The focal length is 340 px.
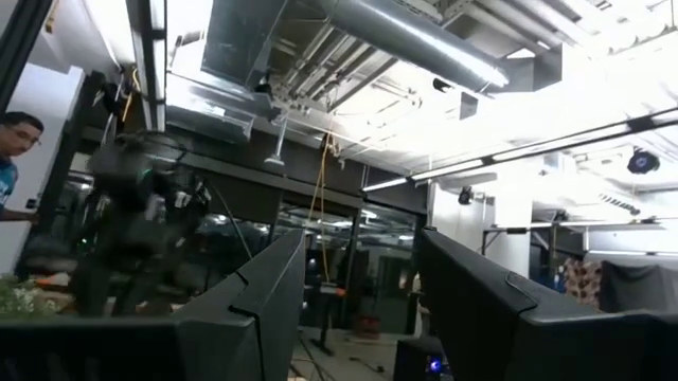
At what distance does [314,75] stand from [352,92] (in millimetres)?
430

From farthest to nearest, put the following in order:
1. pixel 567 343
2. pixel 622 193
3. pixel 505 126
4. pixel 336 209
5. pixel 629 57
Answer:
pixel 336 209
pixel 622 193
pixel 505 126
pixel 629 57
pixel 567 343

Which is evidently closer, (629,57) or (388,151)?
(629,57)

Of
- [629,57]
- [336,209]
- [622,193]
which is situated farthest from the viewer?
[336,209]

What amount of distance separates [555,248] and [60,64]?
19.192 feet

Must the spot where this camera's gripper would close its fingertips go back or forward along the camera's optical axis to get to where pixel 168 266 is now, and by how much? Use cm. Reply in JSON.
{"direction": "forward", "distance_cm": 31.8}

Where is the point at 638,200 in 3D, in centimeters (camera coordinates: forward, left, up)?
(388.2, -342.9, -15.3)

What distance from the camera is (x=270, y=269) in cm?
7.7

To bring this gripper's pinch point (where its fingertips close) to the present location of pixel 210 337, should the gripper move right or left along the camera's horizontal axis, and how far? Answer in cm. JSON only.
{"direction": "left", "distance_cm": 2.7}

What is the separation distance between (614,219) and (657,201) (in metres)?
0.428

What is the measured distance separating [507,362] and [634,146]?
447.2cm

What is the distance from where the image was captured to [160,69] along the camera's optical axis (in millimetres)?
2806

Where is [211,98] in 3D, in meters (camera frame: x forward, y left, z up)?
(3.804, 1.384, 0.975)

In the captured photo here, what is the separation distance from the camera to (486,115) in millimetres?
3226

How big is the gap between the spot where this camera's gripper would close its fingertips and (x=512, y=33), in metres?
2.608

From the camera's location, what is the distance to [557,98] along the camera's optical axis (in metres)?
2.760

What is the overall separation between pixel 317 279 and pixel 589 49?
3917mm

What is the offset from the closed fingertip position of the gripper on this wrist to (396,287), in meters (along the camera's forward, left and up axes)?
(5.153, -0.904, -1.508)

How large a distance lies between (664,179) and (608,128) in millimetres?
1650

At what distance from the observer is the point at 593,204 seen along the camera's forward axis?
4172 millimetres

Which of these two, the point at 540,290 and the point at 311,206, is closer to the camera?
the point at 540,290

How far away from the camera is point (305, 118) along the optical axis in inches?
164.85

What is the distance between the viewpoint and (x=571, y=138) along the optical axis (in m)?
2.946

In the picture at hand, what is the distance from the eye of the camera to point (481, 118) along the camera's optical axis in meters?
3.290

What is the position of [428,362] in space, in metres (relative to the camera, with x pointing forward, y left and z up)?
(3.242, -0.867, -1.657)

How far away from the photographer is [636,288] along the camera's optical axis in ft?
11.429

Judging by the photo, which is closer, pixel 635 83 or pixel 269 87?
pixel 635 83
